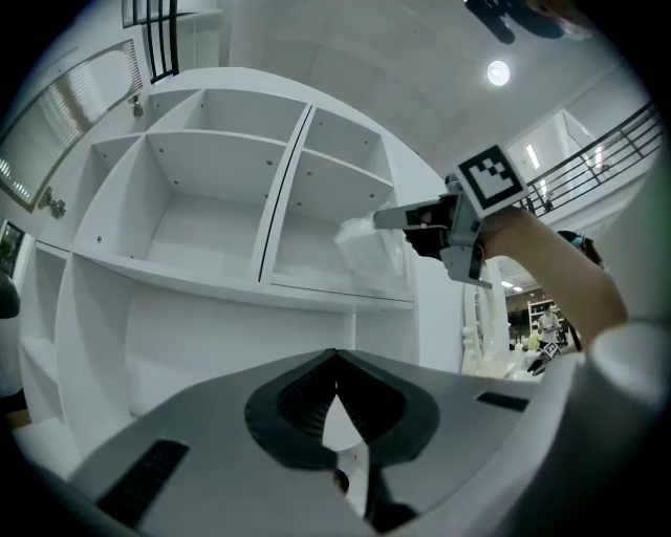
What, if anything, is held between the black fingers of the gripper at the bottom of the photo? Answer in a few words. Nothing that can be seen
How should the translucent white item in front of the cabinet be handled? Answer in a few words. Grip it gently, without crushing it
The pack at (370, 252) is how far from the camera? [cm] No need to be exact. Digits only. 25
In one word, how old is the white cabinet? Unknown
